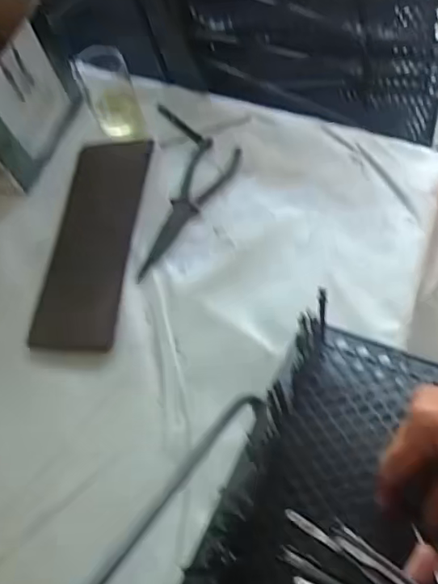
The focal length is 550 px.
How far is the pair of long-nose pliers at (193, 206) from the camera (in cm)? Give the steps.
Opposite edges: (241, 158), (137, 276)
Real size across the line of sight ≈ 17.1 cm
Size in the image = √((241 − 137)² + (276 − 158)²) = 157 px
Distance from the camera = focal length × real size / size in the image = 550 × 17.1 / 157 = 59.9 cm
